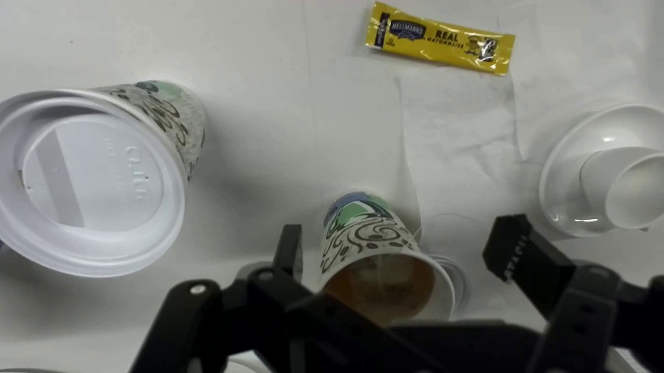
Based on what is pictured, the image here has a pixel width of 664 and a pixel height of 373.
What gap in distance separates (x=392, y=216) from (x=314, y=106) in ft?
0.337

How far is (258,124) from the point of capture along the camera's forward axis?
0.965ft

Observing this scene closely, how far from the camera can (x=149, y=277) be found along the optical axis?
34.3 cm

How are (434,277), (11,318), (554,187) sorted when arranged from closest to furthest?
(434,277) → (554,187) → (11,318)

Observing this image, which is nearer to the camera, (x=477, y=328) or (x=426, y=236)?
(x=477, y=328)

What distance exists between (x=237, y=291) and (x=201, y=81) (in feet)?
0.678

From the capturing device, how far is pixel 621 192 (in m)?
0.286

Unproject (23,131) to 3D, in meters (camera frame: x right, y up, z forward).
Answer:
(-0.138, 0.026, 0.169)

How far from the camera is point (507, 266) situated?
0.160 meters

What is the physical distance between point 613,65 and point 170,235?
335mm

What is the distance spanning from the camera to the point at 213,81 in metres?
0.278

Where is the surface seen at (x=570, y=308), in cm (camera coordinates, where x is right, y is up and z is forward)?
(5.7, -2.9, 9.2)

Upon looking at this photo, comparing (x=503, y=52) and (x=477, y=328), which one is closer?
(x=477, y=328)

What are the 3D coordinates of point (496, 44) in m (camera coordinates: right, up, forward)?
(0.117, 0.105, 0.274)

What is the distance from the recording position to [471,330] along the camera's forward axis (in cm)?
9.4

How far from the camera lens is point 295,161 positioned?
309 mm

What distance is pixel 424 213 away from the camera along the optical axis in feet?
1.106

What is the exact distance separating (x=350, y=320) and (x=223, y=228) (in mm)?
260

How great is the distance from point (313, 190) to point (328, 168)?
0.024 m

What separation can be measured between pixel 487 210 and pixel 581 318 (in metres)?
0.264

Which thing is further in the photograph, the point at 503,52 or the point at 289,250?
the point at 503,52

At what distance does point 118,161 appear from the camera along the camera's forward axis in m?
0.184

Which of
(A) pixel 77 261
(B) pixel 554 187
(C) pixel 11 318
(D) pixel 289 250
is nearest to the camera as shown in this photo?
(D) pixel 289 250
